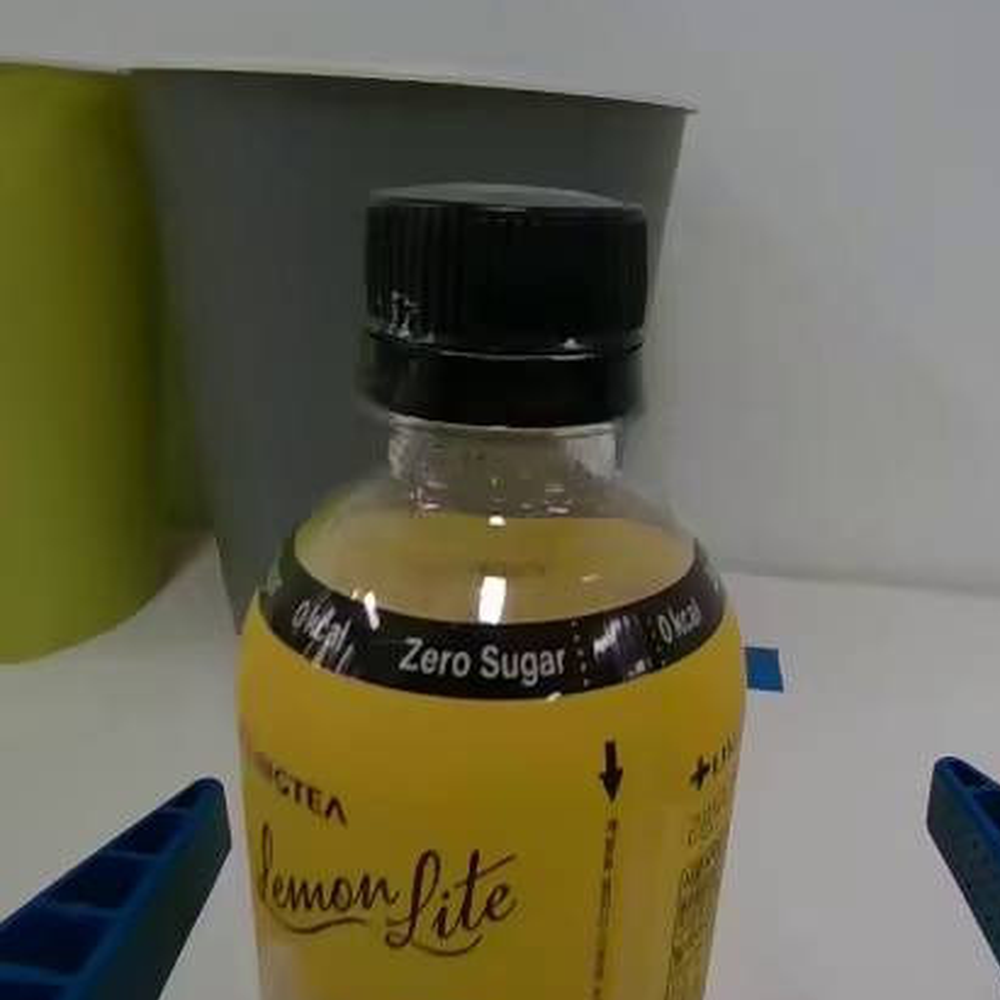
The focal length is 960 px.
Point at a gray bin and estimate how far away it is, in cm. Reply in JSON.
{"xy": [261, 208], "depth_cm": 28.5}
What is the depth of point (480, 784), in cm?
9.1
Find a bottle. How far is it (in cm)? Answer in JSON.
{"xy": [492, 748], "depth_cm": 9.0}
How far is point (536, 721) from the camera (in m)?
0.091
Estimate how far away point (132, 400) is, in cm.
39.8
